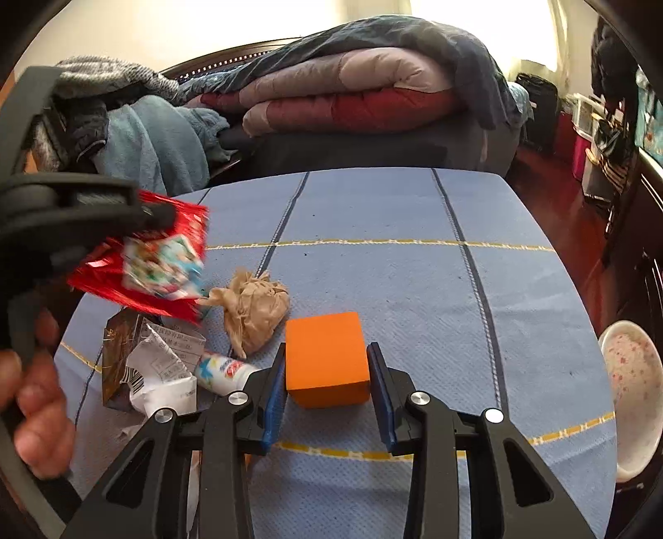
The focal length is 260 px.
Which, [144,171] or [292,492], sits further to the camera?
[144,171]

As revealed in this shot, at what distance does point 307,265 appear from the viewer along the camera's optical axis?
19.7 cm

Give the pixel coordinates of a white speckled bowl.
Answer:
[632, 382]

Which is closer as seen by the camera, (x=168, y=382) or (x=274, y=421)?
(x=274, y=421)

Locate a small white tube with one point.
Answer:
(222, 371)

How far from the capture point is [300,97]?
437mm

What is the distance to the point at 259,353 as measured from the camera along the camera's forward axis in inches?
5.93

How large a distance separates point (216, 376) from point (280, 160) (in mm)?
607

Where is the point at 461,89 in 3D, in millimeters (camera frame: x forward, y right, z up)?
(263, 207, 303)

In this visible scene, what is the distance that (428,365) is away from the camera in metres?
0.129

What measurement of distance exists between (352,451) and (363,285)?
0.355ft

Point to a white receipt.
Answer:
(162, 373)

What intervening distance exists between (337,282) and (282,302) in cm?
4.3

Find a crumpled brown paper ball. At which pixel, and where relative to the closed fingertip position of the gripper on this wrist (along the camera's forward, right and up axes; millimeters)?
(253, 307), offset (12, -44, 24)

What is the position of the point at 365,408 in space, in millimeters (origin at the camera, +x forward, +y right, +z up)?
(120, 19, -64)

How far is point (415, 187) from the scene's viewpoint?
0.254 m

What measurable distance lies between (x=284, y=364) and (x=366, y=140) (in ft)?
1.398

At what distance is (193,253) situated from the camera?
0.494 feet

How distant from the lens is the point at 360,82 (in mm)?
322

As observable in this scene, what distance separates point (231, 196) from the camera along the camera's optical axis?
312 millimetres

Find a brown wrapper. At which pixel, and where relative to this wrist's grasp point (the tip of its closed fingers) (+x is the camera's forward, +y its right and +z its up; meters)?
[114,353], offset (0.004, -0.159, -0.014)

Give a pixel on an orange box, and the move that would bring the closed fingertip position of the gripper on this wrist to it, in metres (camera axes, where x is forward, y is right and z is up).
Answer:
[325,357], offset (-0.027, -0.002, 0.007)

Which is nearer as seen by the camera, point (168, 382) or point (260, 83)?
point (168, 382)
